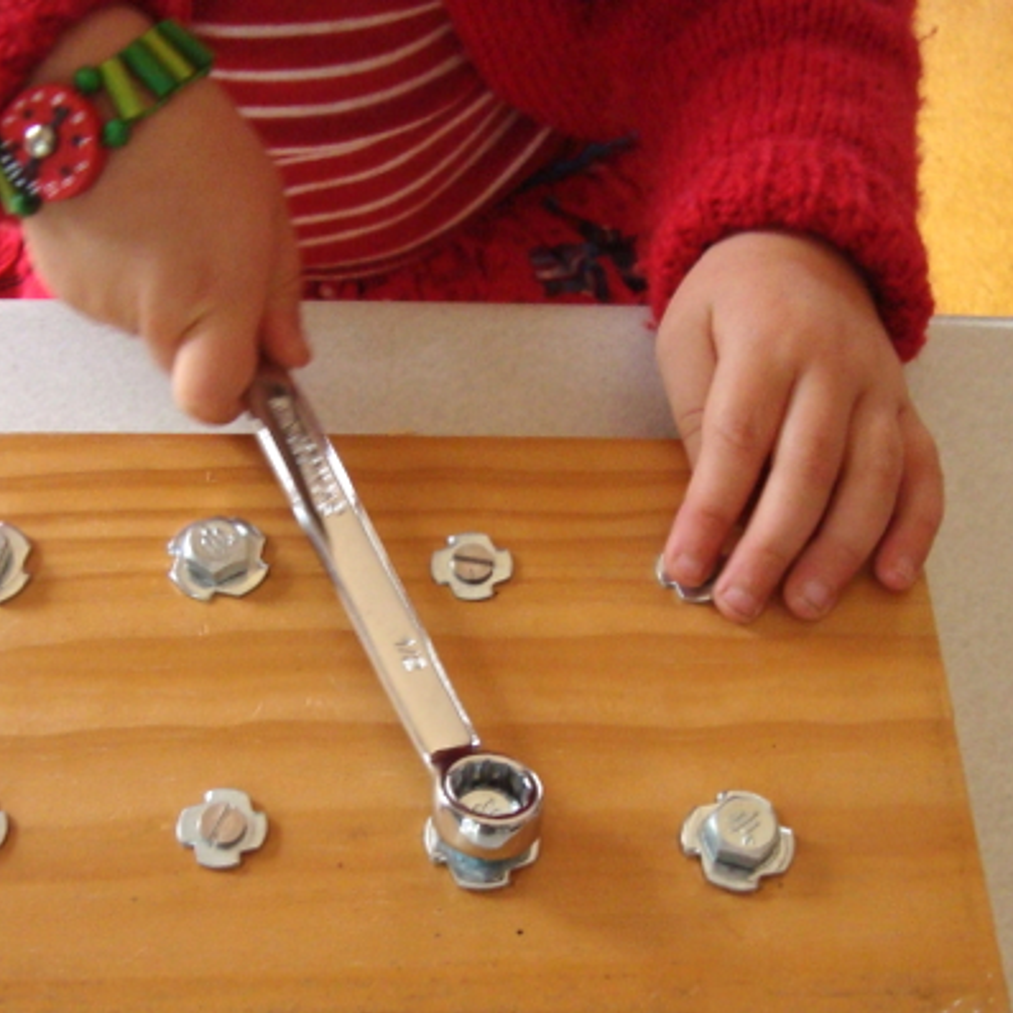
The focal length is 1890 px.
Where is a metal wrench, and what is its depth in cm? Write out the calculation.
Location: (399, 654)
Endpoints: (261, 373), (506, 884)
Size in pixels = √((506 − 261)² + (884 − 373)²) = 567 px
Physical size ≈ 12.3 cm
Depth = focal length × physical size ÷ size in pixels = 1890 × 12.3 ÷ 567 = 41.0 cm
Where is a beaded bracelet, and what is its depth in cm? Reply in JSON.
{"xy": [75, 123], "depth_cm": 42.8}
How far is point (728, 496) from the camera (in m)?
0.445
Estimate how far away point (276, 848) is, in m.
0.403
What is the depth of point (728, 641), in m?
0.431
